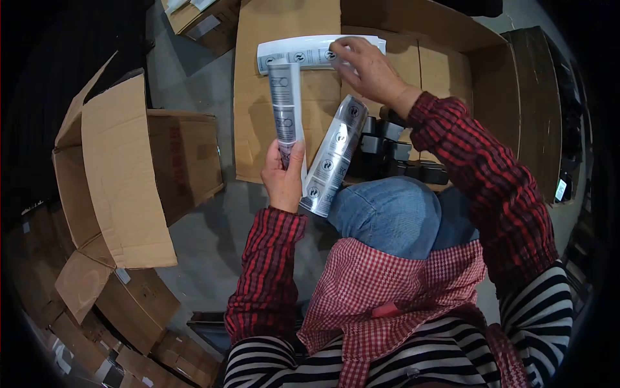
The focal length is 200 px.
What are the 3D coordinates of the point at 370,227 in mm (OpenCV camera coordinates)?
(105, 48, 304)

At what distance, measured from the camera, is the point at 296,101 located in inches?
9.80

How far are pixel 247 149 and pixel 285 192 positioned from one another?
0.710ft

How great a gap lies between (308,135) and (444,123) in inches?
10.40

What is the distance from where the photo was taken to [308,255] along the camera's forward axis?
31.64 inches

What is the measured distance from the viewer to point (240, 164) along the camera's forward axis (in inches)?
18.65

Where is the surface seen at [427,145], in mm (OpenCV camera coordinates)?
(166, -71, 226)

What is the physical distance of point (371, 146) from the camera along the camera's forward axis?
543mm

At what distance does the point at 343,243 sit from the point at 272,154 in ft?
0.68

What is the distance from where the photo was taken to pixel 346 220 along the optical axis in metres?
0.37

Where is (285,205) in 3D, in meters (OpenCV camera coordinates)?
(-0.030, 0.013, 0.309)

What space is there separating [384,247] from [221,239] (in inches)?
29.45

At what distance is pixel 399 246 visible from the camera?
0.861ft

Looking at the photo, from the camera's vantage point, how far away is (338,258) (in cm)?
36.5

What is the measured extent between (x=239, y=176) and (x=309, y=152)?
0.20 metres

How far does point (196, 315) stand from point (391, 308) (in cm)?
137.1

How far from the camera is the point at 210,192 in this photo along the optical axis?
0.61 meters

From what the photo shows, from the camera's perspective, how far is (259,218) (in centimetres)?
32.4
